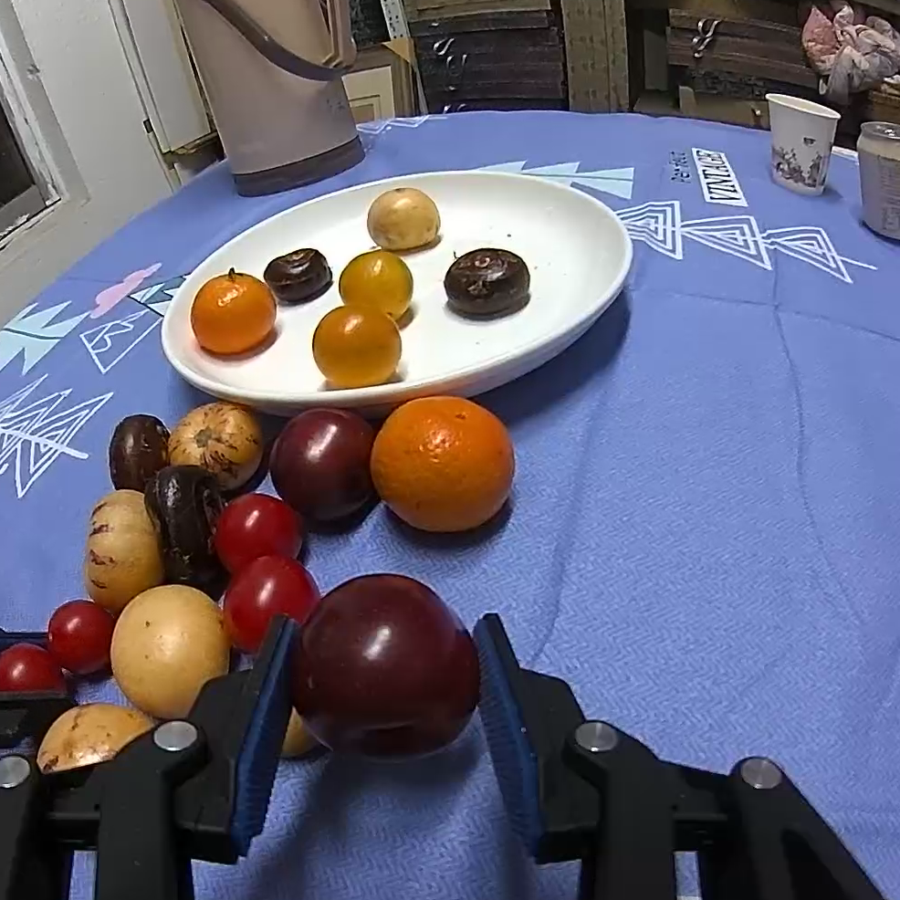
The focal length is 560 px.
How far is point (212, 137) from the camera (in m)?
1.460
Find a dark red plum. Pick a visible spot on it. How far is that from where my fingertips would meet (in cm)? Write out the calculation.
Where the fingertips would meet: at (387, 647), depth ≈ 12.9 cm
Dark red plum: at (384, 665), depth ≈ 9.7 cm
Ahead = object depth - fingertip depth = 9.7 - 12.9 = -3.2 cm
Right of the fingertips ≈ -0.1 cm
Down from the fingertips ≈ -0.6 cm
Straight-line distance = √(ahead² + right² + down²) = √((-3.2)² + (-0.1)² + (-0.6)²) = 3.3 cm
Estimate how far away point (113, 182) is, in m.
1.285
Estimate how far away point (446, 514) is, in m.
0.174
